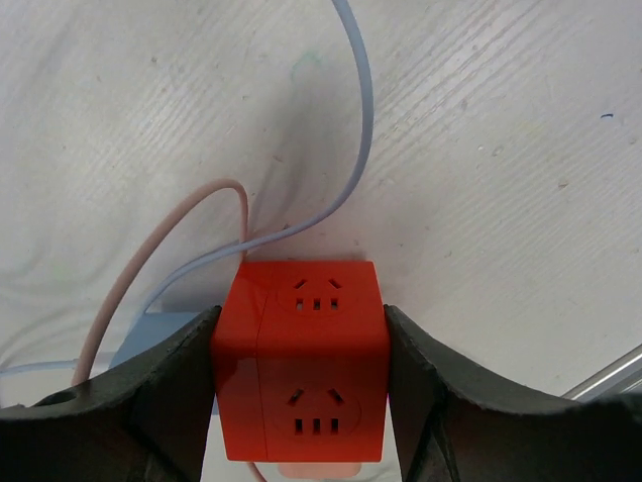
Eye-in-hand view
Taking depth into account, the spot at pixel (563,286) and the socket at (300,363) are 5.8 inches apart.
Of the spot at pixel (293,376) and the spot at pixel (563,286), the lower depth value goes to the spot at pixel (293,376).
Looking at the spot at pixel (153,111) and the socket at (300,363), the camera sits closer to the socket at (300,363).
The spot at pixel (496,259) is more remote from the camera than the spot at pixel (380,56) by 1.5 inches.
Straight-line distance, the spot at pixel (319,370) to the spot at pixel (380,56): 4.5 inches.
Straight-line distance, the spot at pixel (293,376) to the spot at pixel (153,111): 4.3 inches.
